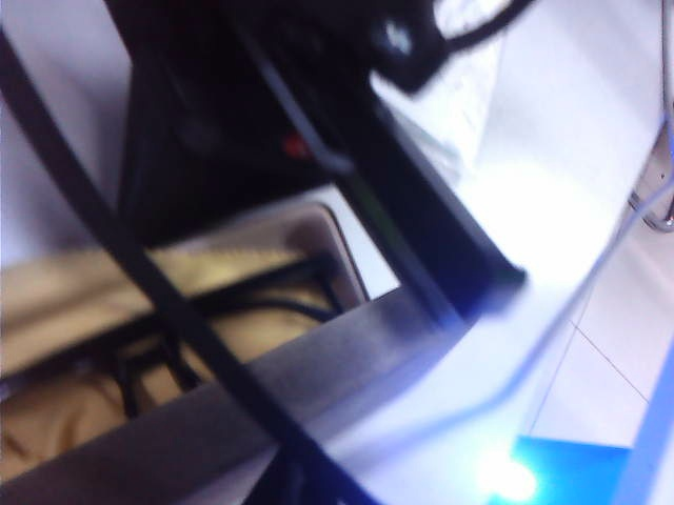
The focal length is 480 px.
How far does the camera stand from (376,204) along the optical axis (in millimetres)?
90

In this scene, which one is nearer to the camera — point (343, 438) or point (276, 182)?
point (276, 182)

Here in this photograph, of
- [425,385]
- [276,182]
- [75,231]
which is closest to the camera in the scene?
[276,182]

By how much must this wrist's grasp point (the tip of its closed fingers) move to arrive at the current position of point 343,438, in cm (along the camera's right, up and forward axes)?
(0.8, -3.4, 9.2)

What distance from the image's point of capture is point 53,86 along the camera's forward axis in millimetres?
161

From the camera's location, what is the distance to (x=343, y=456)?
186 mm

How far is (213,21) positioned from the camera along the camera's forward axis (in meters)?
0.104

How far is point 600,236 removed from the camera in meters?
0.274

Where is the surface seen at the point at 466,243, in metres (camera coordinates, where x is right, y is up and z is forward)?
(0.021, 0.002, 0.085)

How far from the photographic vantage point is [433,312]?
0.084 m

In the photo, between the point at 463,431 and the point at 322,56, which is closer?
the point at 322,56

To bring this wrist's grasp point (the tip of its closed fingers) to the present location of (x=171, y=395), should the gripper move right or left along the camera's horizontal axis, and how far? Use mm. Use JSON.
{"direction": "left", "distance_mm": 48}

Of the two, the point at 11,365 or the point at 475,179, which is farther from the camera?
the point at 475,179

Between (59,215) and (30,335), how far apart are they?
3.9 cm

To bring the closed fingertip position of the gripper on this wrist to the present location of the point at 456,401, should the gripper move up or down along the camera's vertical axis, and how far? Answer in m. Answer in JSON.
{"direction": "down", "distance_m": 0.028}

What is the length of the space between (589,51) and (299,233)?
0.754ft

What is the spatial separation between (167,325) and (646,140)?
0.307 meters

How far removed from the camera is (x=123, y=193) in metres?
0.140

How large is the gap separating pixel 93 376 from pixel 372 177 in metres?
0.113

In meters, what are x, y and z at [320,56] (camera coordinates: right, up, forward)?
(-0.005, 0.040, 0.098)

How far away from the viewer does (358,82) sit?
0.324 feet

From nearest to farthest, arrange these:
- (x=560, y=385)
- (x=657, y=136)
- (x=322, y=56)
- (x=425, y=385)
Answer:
(x=322, y=56), (x=425, y=385), (x=657, y=136), (x=560, y=385)

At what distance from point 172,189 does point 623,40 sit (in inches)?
12.55

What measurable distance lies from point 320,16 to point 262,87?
0.76 inches

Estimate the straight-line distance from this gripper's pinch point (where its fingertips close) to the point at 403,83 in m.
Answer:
0.077

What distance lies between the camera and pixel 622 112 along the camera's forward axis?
30.0 cm

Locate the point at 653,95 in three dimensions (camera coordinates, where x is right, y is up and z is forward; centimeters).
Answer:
(20.4, 10.6, 31.9)
